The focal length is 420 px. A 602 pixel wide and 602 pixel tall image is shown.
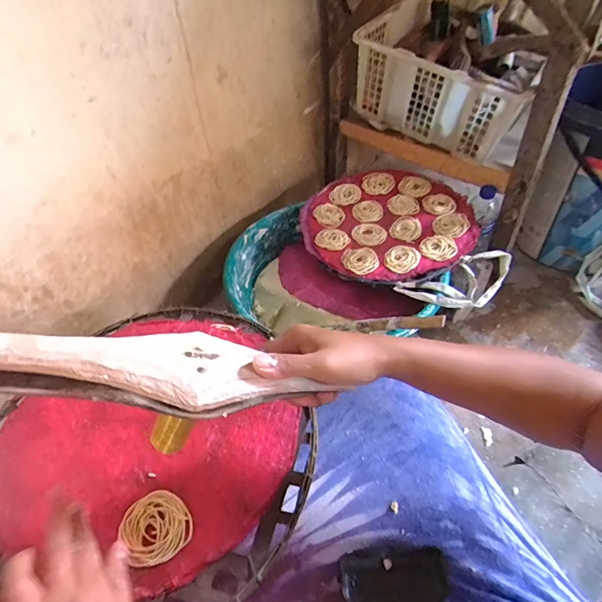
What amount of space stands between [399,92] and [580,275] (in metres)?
0.58

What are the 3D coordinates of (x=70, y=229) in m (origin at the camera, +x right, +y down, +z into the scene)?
(-0.379, -0.118, 0.691)

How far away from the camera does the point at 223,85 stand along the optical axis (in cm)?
81.7

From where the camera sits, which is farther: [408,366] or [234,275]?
[234,275]

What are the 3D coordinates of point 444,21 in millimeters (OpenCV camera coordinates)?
(334, -651, 979)

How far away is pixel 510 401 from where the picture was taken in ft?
1.30

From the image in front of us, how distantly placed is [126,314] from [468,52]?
92.0cm

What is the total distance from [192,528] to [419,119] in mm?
840

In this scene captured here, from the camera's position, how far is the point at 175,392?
313mm

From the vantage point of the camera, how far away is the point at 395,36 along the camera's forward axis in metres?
1.10

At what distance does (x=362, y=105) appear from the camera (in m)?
0.95

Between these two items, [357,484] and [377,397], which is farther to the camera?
[377,397]

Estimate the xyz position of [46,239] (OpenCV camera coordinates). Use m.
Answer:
(-0.406, -0.098, 0.669)

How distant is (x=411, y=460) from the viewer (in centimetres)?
52.1

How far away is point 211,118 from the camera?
0.82 m

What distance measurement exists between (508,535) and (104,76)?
82.8 centimetres

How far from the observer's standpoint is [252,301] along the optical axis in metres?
0.96

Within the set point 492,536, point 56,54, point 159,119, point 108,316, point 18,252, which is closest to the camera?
point 492,536

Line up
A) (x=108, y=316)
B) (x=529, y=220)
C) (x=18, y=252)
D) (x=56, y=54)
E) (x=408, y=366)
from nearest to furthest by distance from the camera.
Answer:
(x=408, y=366) < (x=56, y=54) < (x=18, y=252) < (x=108, y=316) < (x=529, y=220)

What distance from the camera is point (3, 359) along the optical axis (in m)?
0.28

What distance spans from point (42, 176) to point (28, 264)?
0.14 metres

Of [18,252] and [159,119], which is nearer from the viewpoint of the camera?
[18,252]

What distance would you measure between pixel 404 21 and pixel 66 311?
1.06m
